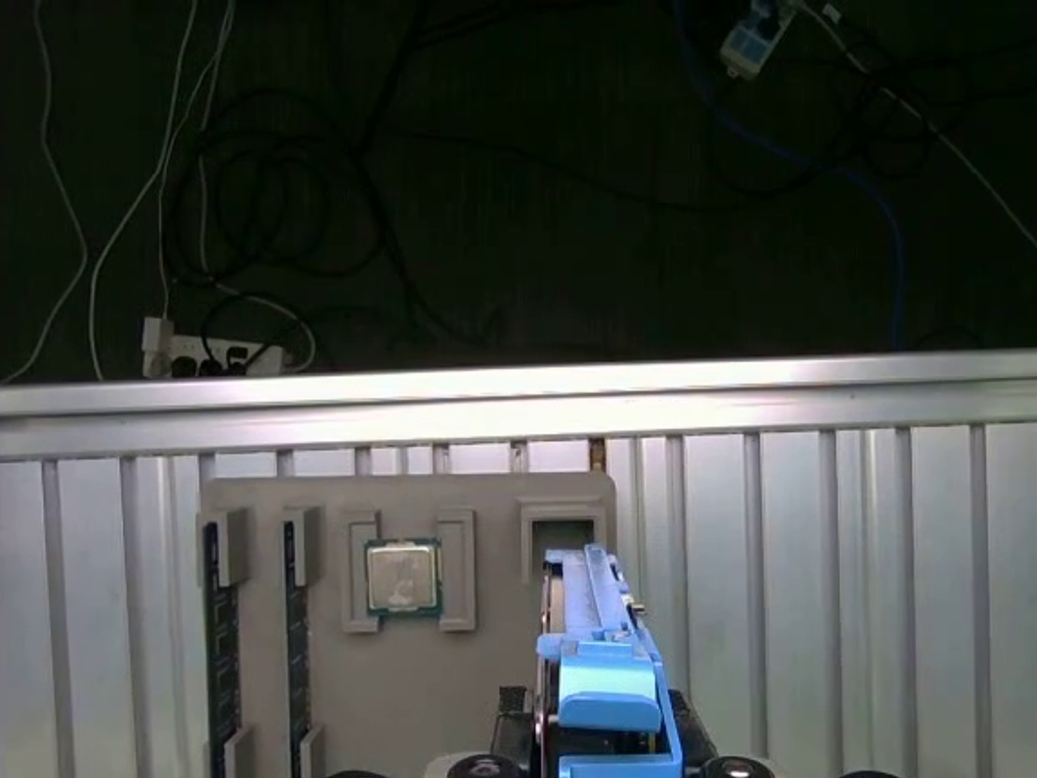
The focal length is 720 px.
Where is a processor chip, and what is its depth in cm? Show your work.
Location: (404, 579)
Opposite edges: (402, 540), (402, 616)
Span in pixels = 616 - 540 = 76 px
Actual span: about 3.7 cm
Distance from the camera = focal length * actual span / span in pixels = 720 * 3.7 / 76 = 35.1 cm
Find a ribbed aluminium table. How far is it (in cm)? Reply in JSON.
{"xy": [884, 599], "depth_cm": 37.4}
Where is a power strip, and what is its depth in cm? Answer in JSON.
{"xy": [216, 346], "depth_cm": 119.7}
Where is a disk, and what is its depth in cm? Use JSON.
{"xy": [603, 695], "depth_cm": 12.5}
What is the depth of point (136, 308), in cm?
119.6
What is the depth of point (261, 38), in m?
1.189
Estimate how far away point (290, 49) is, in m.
1.190
